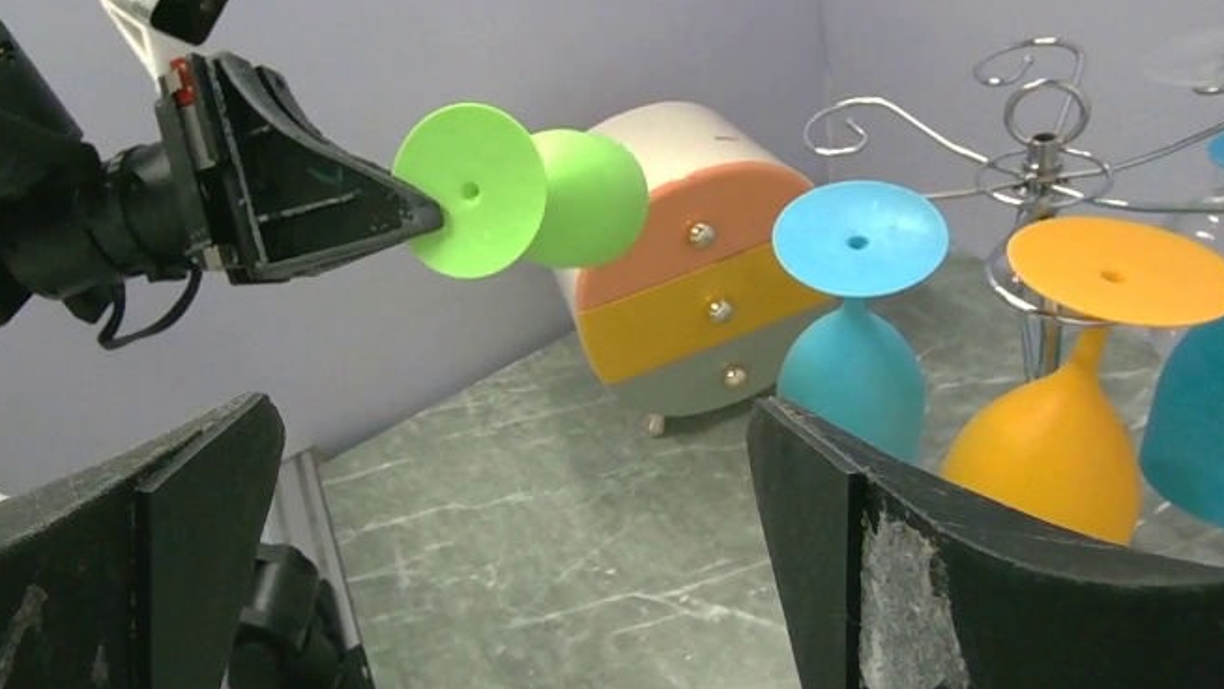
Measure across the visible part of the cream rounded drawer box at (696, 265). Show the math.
Actual span: about 27.7 cm
Edges: (639, 109), (745, 397)
Span in the image = sqrt((745 - 639)^2 + (397 - 109)^2) = 307 px
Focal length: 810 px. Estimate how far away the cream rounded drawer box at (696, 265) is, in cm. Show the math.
Depth = focal length * actual span / span in the image = 810 * 27.7 / 307 = 73.1 cm
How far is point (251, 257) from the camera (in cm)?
35.1
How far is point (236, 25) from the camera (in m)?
0.68
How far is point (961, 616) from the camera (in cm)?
7.3
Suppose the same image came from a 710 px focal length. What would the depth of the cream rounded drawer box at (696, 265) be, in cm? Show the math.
Depth = focal length * actual span / span in the image = 710 * 27.7 / 307 = 64.1 cm
